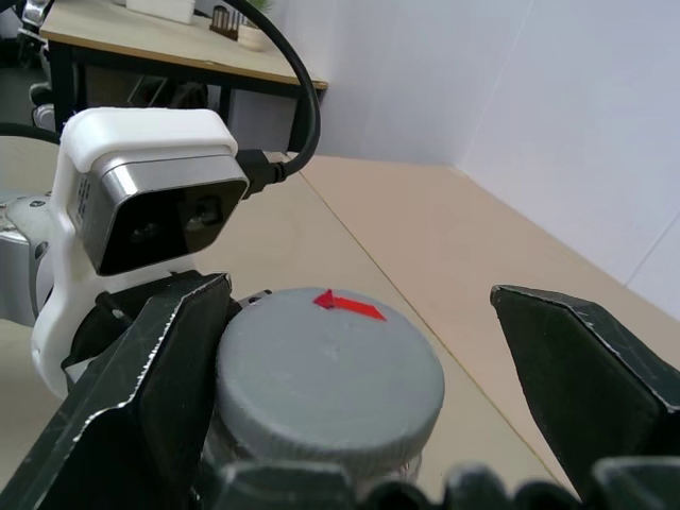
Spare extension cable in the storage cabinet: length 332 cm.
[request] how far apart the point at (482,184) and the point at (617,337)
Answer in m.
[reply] 0.810
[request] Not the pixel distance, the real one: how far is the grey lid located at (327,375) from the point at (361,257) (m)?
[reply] 0.420
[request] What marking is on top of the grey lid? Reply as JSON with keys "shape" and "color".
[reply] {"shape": "arrow", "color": "red"}
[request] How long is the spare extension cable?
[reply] 332 cm
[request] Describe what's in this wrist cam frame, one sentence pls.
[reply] A grey-lidded container sits between two dark gripper fingers on a light wooden table, with a camera in a white mount on the left and another table in the background.
